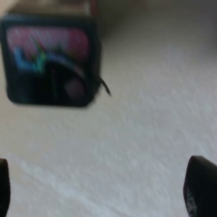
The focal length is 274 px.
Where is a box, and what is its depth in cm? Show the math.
Location: (48, 61)
Edges: (3, 61), (101, 45)
Size in the image = sqrt((101 - 3)**2 + (61 - 45)**2) = 99 px
Actual size ~ 4.3 cm
Depth = focal length * actual size / size in the image = 274 * 4.3 / 99 = 11.9 cm
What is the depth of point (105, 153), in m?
0.248
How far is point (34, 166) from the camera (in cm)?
25.9
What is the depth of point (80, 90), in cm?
12.7
